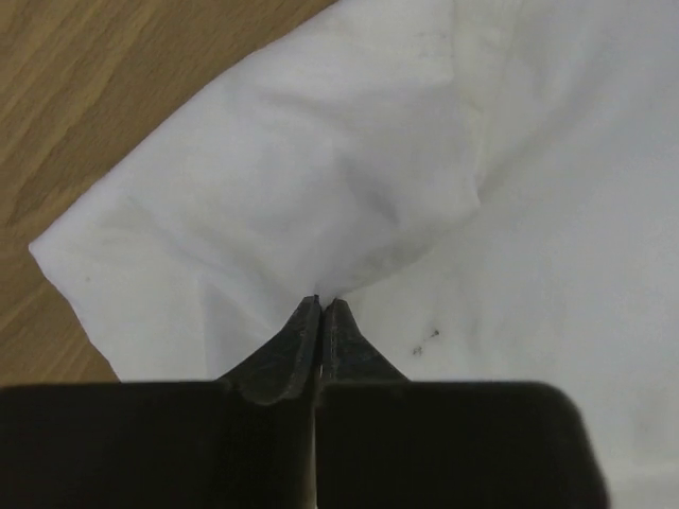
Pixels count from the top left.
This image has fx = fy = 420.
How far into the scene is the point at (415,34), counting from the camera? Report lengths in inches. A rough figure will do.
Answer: 5 inches
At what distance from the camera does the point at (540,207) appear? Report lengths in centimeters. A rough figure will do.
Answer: 15 centimeters
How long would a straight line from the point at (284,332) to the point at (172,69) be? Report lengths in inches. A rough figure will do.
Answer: 4 inches
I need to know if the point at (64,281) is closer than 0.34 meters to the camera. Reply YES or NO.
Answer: YES
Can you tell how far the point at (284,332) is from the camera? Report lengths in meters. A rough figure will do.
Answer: 0.11 meters
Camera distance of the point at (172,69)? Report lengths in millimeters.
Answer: 154 millimeters
